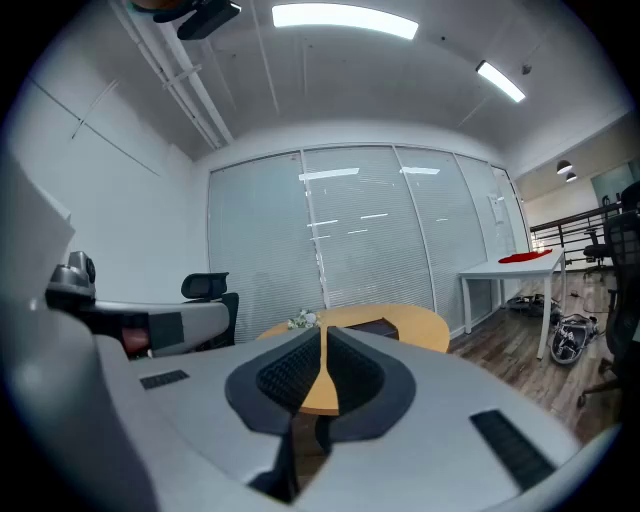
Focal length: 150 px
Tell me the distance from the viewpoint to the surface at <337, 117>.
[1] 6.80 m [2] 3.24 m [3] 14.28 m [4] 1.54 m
4

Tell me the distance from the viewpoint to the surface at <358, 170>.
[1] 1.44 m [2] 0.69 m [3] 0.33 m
1

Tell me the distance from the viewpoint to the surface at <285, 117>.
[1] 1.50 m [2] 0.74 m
1

